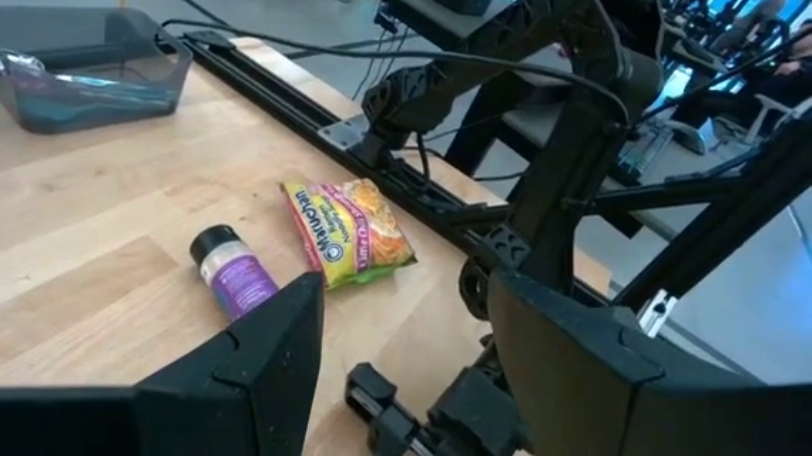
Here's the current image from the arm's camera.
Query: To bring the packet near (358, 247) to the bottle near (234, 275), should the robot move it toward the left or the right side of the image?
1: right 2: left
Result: 2
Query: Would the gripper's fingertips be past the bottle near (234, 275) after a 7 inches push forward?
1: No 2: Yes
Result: 1
